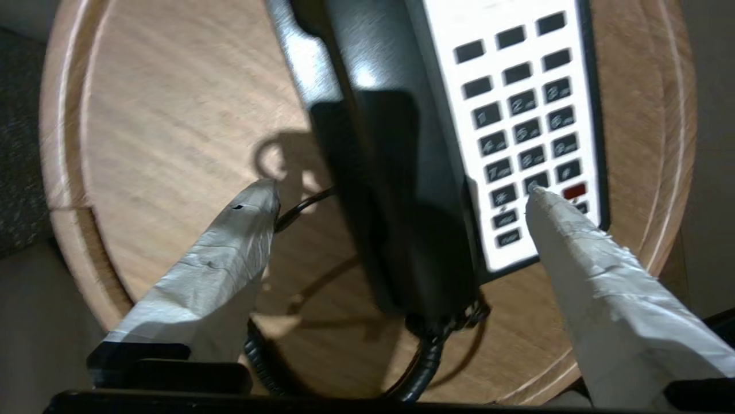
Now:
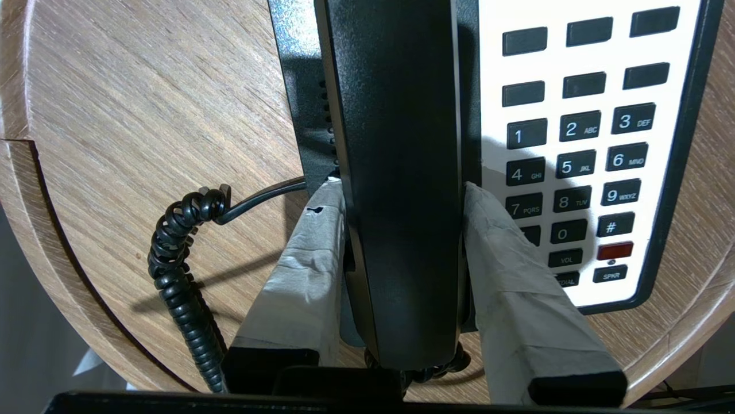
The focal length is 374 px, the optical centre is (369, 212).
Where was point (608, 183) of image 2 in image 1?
[554, 139]
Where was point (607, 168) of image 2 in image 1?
[550, 128]
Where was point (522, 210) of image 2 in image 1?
[498, 172]
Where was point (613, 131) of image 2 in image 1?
[546, 101]
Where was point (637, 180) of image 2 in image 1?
[574, 133]
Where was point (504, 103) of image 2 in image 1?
[466, 97]
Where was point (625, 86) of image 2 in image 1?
[545, 69]
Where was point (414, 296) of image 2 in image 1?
[435, 253]
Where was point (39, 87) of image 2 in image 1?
[95, 160]
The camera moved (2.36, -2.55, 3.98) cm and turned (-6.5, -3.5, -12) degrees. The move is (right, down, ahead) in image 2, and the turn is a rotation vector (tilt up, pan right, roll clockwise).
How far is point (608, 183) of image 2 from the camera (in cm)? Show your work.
Match in image 1: (554, 139)
Lens distortion: small
Without the rotation = (554, 139) rotated by (6.5, 3.5, 12) degrees = (605, 136)
Disparity in y = 136 - 183 = -47 px
Pixels from centre = 136 - 212 = -76 px
Depth = (focal length * move down - pixels from centre * move ahead) / disparity = (374 * (-2.55) - (-76) * 3.98) / (-47) = (-953.7 - (-302.48)) / (-47) = -651.22 / (-47) = 13.9 cm
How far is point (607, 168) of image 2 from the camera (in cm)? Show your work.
Match in image 1: (550, 128)
Lens distortion: small
Without the rotation = (550, 128) rotated by (6.5, 3.5, 12) degrees = (604, 124)
Disparity in y = 124 - 168 = -44 px
Pixels from centre = 124 - 212 = -88 px
Depth = (focal length * move down - pixels from centre * move ahead) / disparity = (374 * (-2.55) - (-88) * 3.98) / (-44) = (-953.7 - (-350.24)) / (-44) = -603.46 / (-44) = 13.7 cm
